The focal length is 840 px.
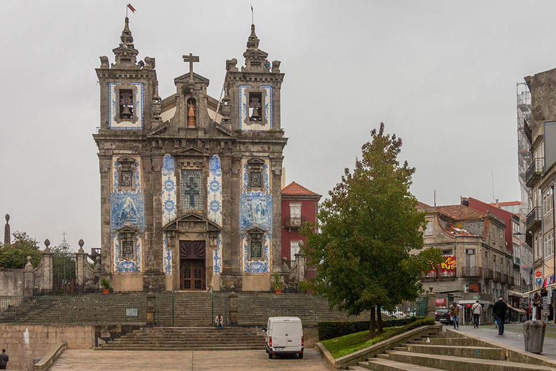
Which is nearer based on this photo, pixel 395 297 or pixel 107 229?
pixel 395 297

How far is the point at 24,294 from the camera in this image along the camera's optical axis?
163 feet

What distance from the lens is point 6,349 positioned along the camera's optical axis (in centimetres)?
3915

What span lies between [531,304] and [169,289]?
2176 cm

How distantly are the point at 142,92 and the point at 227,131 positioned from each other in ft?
20.2

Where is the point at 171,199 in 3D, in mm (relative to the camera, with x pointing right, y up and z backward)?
(-6739, -868, -53263)

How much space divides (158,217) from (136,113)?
6988 mm

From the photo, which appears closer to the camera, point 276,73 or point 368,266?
point 368,266

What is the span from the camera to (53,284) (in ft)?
167

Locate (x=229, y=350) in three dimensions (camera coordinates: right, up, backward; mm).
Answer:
(-2150, -7307, -37207)

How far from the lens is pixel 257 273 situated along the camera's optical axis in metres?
53.6

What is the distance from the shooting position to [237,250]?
5371cm

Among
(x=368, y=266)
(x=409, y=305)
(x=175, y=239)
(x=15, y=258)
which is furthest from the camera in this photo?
(x=15, y=258)

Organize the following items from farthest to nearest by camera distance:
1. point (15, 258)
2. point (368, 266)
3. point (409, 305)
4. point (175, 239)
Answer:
point (15, 258), point (175, 239), point (409, 305), point (368, 266)

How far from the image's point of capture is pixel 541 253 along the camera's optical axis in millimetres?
46723

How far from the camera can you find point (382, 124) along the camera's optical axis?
37.8 metres

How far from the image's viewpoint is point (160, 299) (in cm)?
4692

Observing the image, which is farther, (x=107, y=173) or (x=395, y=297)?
(x=107, y=173)

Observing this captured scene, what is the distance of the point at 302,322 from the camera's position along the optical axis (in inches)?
1628

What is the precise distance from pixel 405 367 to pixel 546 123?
2411 cm

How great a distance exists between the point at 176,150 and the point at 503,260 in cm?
3418

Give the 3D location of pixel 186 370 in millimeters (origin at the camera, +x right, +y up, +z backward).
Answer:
(-3321, -6686, -30527)

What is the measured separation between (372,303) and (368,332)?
3962 mm
